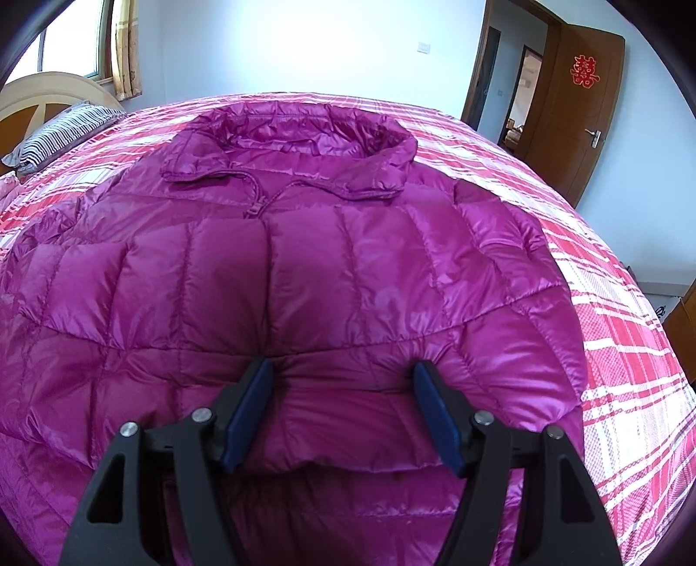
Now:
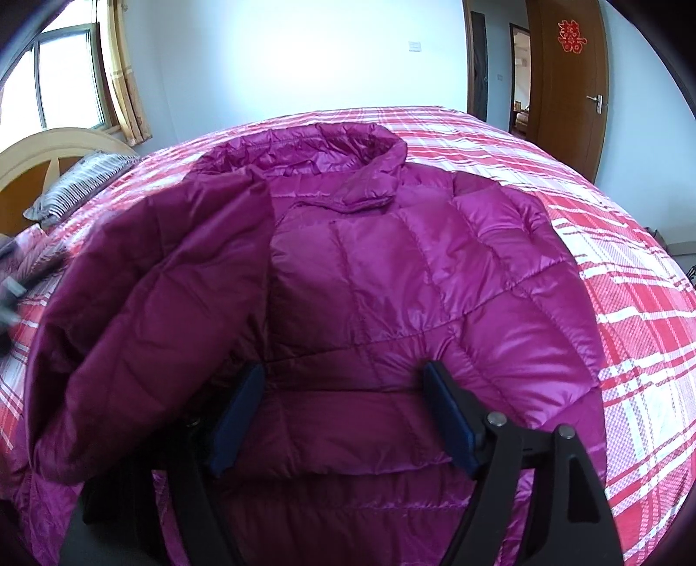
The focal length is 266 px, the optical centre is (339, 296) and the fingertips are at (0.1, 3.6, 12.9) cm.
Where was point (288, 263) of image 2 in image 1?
[289, 246]
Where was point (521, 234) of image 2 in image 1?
[521, 252]
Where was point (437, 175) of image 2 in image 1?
[440, 178]
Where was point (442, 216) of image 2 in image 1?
[448, 220]
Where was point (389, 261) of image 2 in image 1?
[397, 258]
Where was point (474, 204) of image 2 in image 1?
[479, 214]
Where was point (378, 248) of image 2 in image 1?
[386, 242]
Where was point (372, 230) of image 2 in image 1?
[380, 222]
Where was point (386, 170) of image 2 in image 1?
[395, 163]
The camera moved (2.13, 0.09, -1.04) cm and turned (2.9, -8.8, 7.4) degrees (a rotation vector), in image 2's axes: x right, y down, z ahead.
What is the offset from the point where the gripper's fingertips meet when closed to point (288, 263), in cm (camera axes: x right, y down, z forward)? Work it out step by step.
Match in image 1: (289, 246)
Lens distortion: small
With the camera's turn undone = (289, 246) rotated by (-2.9, 8.8, -7.4) degrees = (326, 265)
Shift in x = 326 - 288 = 38 px
Pixels from centre = 326 - 339 = -13 px
Depth = (focal length * move right - pixels from centre * move ahead) / shift = (266 * 2.13 - (-13) * (-1.04)) / 38 = (566.58 - 13.52) / 38 = 553.06 / 38 = 14.6 cm
Right of the camera = (x - centre x) * depth / focal length = (288 - 339) * 14.6 / 266 = -2.8 cm
Down from the camera = (y - centre y) * depth / focal length = (263 - 296) * 14.6 / 266 = -1.8 cm
From the fingertips = (right, down, depth) - fingertips = (-2.8, -1.8, 14.6) - (0.1, 3.6, 12.9) = (-2.9, -5.4, 1.7) cm
Between the fingers? no
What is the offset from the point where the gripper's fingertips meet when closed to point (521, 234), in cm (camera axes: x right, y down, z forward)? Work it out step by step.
Match in image 1: (521, 252)
Lens distortion: large, but it has little effect on this depth
With the camera's turn undone = (521, 252) rotated by (-2.9, 8.8, -7.4) degrees = (578, 232)
Shift in x = 578 - 521 = 57 px
Pixels from centre = 578 - 339 = 239 px
Depth = (focal length * move right - pixels from centre * move ahead) / shift = (266 * 2.13 - 239 * (-1.04)) / 57 = (566.58 - (-248.56)) / 57 = 815.14 / 57 = 14.3 cm
Right of the camera ≈ 12.1 cm
Down from the camera ≈ -4.1 cm
From the fingertips = (right, down, depth) - fingertips = (12.1, -4.1, 14.3) - (0.1, 3.6, 12.9) = (12.0, -7.7, 1.4) cm
Between the fingers? no
